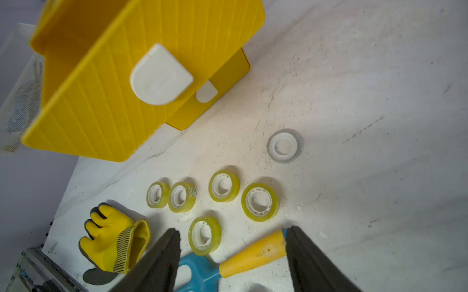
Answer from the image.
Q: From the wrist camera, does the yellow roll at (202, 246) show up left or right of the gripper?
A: left
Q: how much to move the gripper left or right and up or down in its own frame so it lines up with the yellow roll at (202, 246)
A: left: 4.3 cm, down: 14.7 cm
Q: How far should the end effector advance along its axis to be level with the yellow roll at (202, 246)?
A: 8.8 cm
